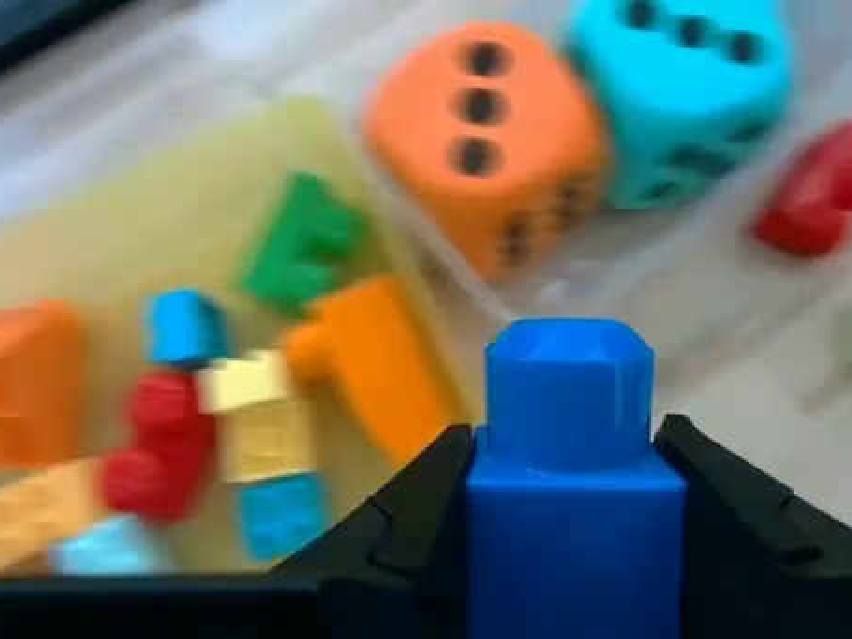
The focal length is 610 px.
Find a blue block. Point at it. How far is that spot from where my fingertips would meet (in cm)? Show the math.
Where the fingertips would meet: at (557, 446), depth ≈ 11.0 cm
Blue block: at (577, 496), depth ≈ 8.2 cm
Ahead = object depth − fingertip depth = 8.2 − 11.0 = -2.8 cm
Right of the fingertips ≈ 0.0 cm
Down from the fingertips ≈ 0.2 cm
Straight-line distance = √(ahead² + right² + down²) = √((-2.8)² + 0.0² + 0.2²) = 2.8 cm
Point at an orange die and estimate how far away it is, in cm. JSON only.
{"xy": [485, 123], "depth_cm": 23.3}
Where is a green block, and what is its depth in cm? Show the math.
Position in the image: (316, 230)
Edges: (276, 307), (333, 195)
Size in pixels = √((333 − 276)² + (307 − 195)²) = 126 px
True size ≈ 6.0 cm
Depth = focal length × true size ÷ size in pixels = 610 × 6.0 ÷ 126 = 29.0 cm
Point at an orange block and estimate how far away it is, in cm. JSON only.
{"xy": [8, 362], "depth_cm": 24.7}
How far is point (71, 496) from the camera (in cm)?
26.0
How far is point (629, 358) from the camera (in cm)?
8.9
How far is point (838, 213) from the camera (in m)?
0.288
